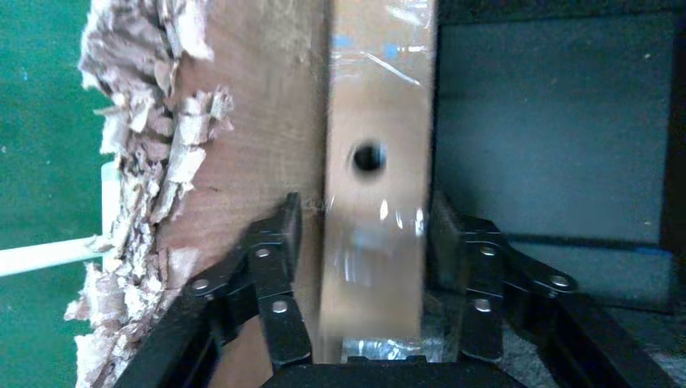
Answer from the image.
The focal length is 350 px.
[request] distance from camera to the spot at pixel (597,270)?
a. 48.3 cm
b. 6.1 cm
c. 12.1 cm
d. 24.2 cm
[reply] d
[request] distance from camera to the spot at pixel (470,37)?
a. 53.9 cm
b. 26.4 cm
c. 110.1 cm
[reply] b
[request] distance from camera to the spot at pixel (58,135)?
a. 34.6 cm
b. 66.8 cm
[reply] a
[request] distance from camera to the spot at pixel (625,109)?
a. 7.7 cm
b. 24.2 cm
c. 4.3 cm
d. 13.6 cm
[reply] b
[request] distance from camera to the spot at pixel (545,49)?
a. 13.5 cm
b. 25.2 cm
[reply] b
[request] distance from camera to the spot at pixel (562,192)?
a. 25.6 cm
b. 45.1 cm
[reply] a
